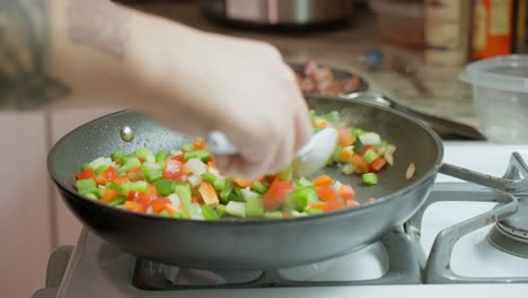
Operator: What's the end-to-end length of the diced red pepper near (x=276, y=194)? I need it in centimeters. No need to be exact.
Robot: Probably 3 cm.
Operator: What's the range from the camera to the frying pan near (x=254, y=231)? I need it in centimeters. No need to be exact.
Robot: It's about 90 cm away.
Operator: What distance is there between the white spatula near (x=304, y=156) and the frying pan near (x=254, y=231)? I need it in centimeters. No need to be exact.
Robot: Best guess: 17 cm.
